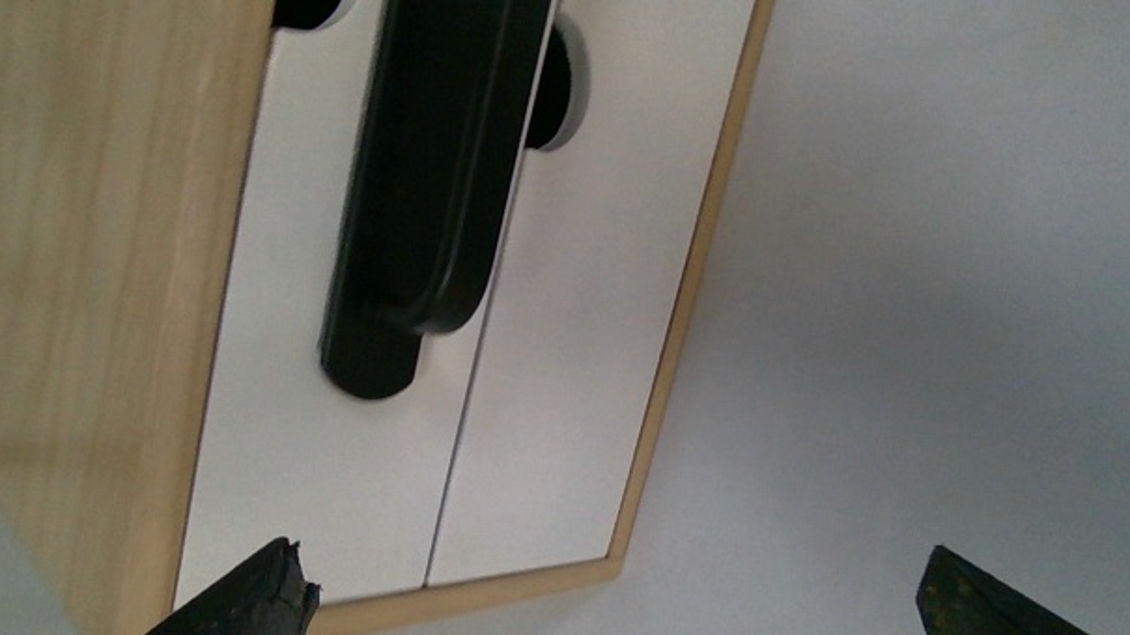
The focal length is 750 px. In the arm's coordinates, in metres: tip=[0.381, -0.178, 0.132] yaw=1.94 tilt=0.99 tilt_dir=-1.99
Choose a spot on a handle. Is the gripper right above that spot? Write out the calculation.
Handle: at (464, 36)
Where the gripper would land: (999, 542)
Error right in the picture ≈ -0.051 m
Error up in the picture ≈ 0.108 m
Picture right, in the arm's axes = (cos(yaw), sin(yaw)) = (cos(1.94), sin(1.94)) = (-0.361, 0.933)
Picture up, in the arm's axes = (-sin(yaw), cos(yaw)) = (-0.933, -0.361)
Move = error right × picture right + error up × picture up = -0.051 × (-0.361, 0.933) + 0.108 × (-0.933, -0.361) = (-0.082, -0.087) m
Target = tip + move = (0.381, -0.178) + (-0.082, -0.087) = (0.299, -0.265) m
Distance to move = √((-0.082)² + (-0.087)²) = 0.120 m
Lined up (within 0.02 m)? 0.120 ≥ 0.02, so no
